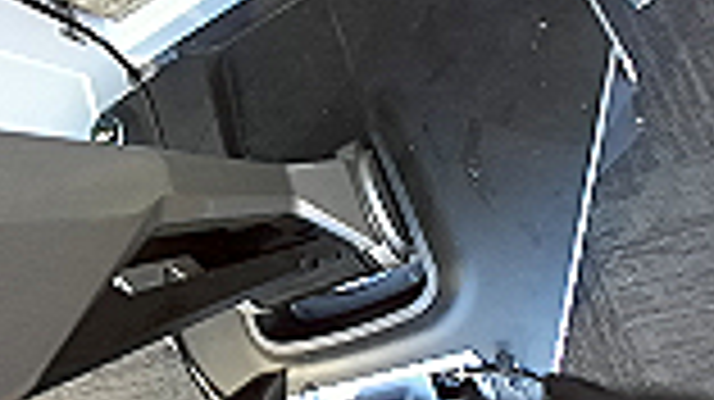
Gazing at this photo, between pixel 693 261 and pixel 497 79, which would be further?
pixel 693 261

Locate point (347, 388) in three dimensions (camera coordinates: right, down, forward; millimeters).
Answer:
(-10, 200, 419)

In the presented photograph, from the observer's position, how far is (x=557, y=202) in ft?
1.21

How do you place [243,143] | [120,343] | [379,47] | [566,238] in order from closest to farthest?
[120,343]
[566,238]
[379,47]
[243,143]

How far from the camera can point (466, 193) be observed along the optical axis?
1.303 ft

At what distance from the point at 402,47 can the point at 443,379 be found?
0.35m

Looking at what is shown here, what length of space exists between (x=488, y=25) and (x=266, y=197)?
0.31m

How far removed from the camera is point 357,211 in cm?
31.9

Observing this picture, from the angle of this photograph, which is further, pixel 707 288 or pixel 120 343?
pixel 707 288

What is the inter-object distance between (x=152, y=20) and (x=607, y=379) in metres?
1.06

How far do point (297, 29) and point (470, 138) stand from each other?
291 mm

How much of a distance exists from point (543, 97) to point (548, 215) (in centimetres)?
11.3

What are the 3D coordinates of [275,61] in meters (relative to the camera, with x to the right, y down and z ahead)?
(-0.112, -0.190, 0.540)

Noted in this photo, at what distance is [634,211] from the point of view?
24.26 inches

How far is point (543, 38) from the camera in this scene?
38.5 cm

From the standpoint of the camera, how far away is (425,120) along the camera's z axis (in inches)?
16.48

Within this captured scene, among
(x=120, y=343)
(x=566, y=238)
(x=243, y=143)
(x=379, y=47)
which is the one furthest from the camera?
(x=243, y=143)

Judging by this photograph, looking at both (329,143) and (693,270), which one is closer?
(329,143)

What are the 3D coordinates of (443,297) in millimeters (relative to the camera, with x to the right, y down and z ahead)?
(85, 96, 394)

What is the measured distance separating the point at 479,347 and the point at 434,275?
0.08 metres

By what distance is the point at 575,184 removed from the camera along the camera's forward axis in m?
0.36

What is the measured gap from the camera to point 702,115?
0.59 m

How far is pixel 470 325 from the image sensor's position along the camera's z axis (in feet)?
1.26
